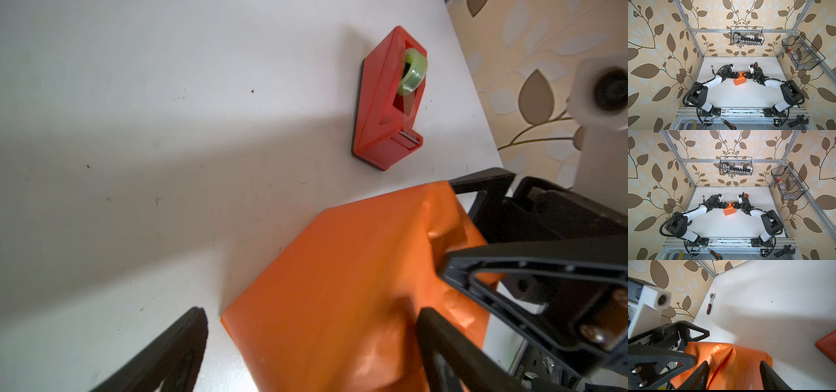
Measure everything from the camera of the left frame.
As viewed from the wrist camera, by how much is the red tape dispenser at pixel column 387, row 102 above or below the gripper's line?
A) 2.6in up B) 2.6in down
A)

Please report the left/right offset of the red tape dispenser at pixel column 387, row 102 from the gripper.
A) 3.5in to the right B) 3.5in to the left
A)

